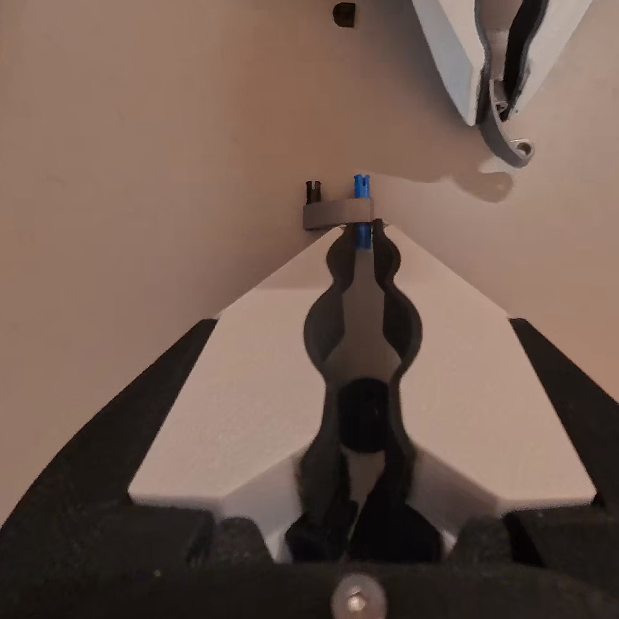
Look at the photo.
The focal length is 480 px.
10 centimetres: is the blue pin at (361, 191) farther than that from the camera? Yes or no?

yes

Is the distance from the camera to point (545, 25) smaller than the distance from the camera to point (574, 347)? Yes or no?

yes

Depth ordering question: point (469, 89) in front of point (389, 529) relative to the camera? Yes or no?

yes

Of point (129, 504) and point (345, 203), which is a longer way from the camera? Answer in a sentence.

The farther one is point (345, 203).

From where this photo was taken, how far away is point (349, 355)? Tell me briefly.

Depth: 16.2 centimetres.

